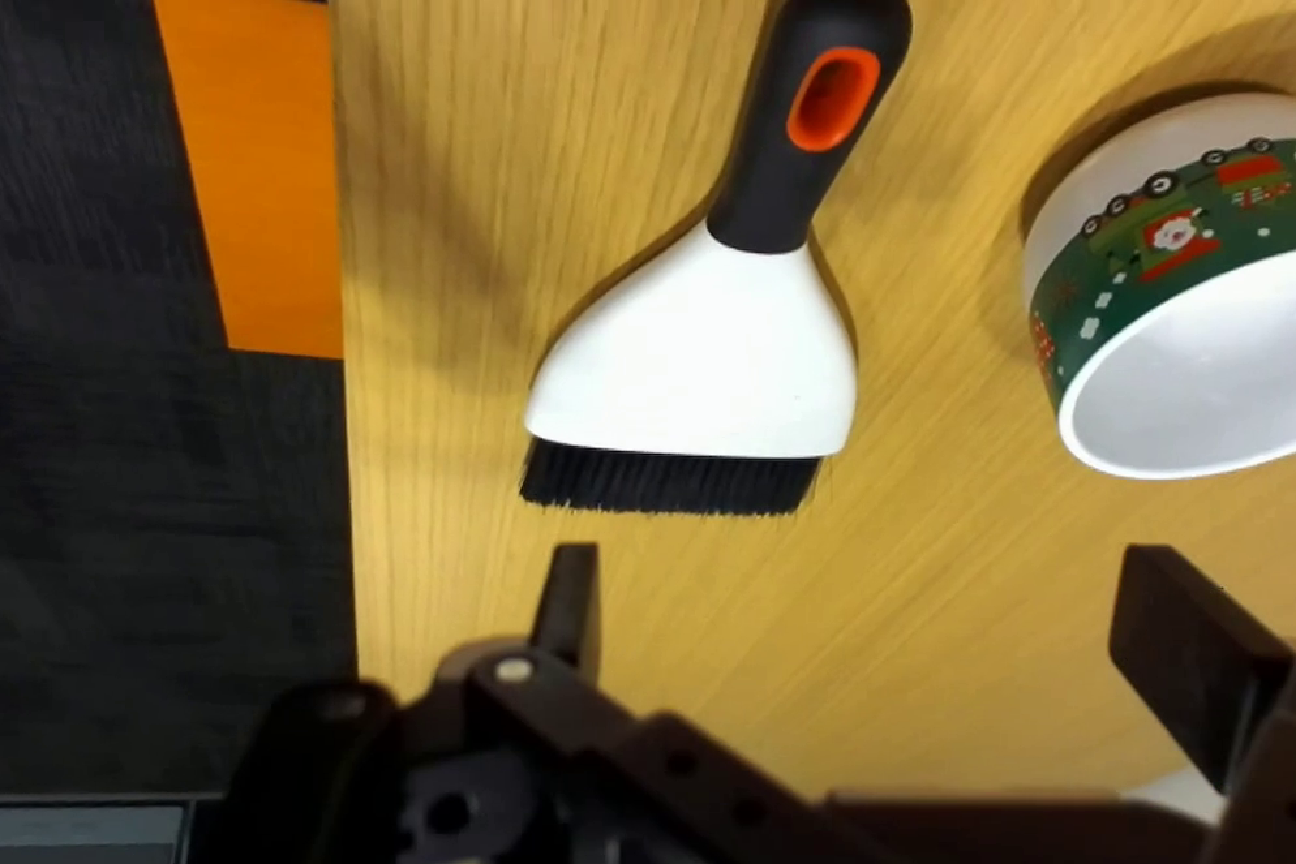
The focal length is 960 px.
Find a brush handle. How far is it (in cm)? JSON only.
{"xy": [832, 50], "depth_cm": 25.9}
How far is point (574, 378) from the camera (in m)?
0.381
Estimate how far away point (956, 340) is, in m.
0.420
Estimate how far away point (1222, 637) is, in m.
0.130
